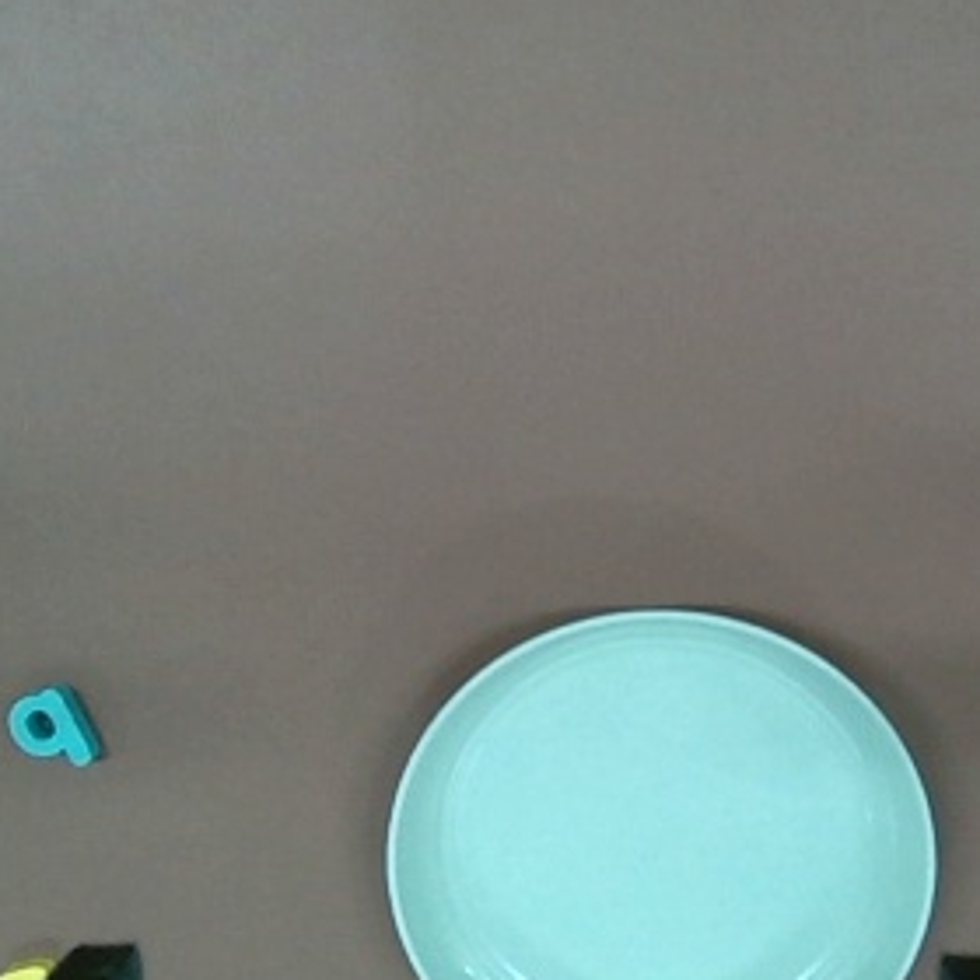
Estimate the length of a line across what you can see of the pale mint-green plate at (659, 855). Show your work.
Actual size ≈ 19.7 cm
Edges: (390, 862), (932, 862)
Size in pixels = 932 - 390 = 542 px
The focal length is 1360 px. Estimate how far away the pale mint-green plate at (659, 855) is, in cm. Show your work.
Distance = focal length · actual size / size in pixels = 1360 · 19.7 / 542 = 49.4 cm
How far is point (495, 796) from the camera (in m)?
0.505
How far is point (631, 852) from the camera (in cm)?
50.9
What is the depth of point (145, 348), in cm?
47.5
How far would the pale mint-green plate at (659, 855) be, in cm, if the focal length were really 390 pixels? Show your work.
Distance = focal length · actual size / size in pixels = 390 · 19.7 / 542 = 14.2 cm
